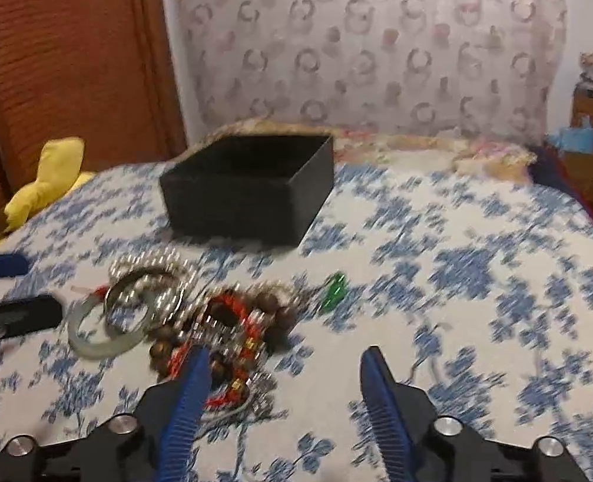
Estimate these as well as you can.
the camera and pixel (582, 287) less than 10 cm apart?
No.
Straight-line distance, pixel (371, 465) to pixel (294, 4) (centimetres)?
Around 222.6 cm.
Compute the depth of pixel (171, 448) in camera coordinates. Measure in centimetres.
Around 7.0 cm.
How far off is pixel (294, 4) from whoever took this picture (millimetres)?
Around 1796 mm.
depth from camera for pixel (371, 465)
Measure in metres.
Around 0.138 m.
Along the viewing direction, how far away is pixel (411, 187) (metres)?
Around 0.372 m.
